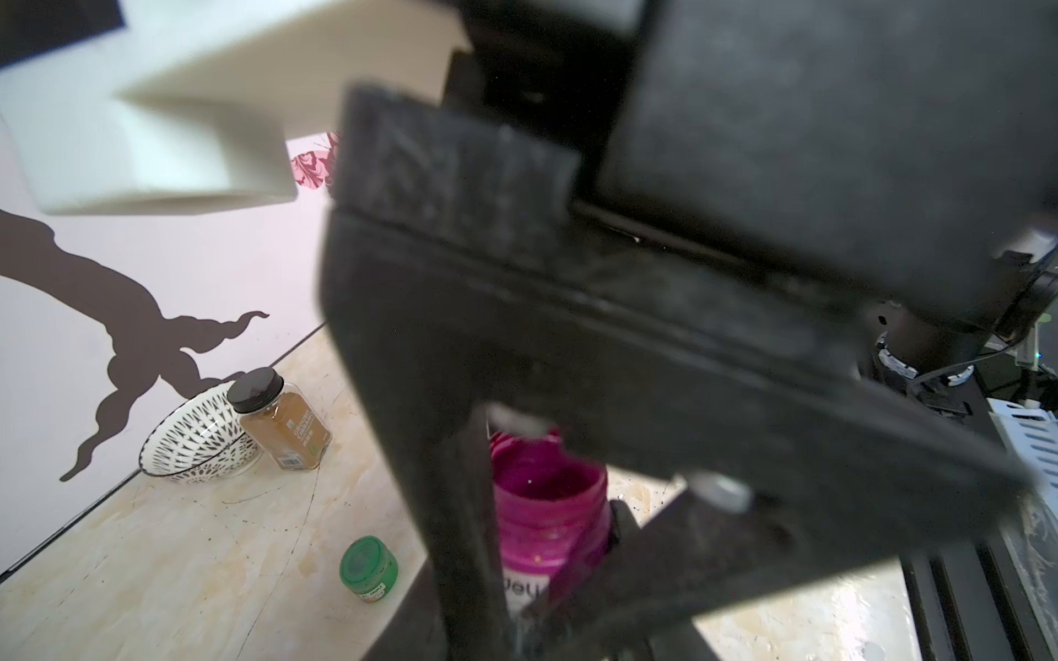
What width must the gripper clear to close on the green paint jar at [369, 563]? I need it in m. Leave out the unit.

0.045

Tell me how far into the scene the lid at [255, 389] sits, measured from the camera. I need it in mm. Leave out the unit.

340

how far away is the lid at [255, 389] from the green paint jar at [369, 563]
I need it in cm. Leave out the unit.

18.4

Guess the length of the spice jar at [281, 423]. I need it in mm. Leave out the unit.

110

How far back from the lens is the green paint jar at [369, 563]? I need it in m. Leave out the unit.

0.279

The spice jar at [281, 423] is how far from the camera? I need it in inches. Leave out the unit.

13.8

